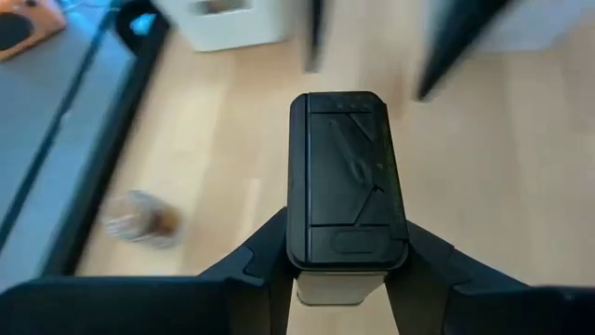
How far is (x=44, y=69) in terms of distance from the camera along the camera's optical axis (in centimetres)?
165.1

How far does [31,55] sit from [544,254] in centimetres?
239.5

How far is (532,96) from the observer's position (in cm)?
27.2

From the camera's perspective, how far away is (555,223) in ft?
0.749

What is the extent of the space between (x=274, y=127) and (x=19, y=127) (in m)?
1.857

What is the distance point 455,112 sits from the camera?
0.278 metres

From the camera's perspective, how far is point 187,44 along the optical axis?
369mm

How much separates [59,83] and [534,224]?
2.067 meters

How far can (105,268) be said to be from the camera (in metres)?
0.273

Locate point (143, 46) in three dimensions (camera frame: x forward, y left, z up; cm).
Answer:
(36.1, 19.0, 15.1)

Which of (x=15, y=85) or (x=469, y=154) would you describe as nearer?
(x=469, y=154)

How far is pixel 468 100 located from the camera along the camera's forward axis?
28.1cm

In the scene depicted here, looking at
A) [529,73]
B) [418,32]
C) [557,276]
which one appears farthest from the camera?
[418,32]

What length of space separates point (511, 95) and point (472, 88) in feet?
0.110

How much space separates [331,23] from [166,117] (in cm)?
21.4

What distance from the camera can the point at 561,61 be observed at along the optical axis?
0.280m

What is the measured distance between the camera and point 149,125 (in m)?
0.329

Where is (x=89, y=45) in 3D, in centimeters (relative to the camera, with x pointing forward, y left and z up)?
(167.7, 118.6, 70.8)

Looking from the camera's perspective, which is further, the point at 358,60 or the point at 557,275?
the point at 358,60

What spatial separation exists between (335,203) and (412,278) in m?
0.027

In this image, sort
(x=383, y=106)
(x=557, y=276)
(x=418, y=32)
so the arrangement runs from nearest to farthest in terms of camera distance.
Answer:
(x=383, y=106) < (x=557, y=276) < (x=418, y=32)

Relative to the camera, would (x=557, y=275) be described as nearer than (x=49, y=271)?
Yes

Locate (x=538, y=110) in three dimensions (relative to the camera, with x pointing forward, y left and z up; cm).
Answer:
(26.5, -21.2, 5.4)
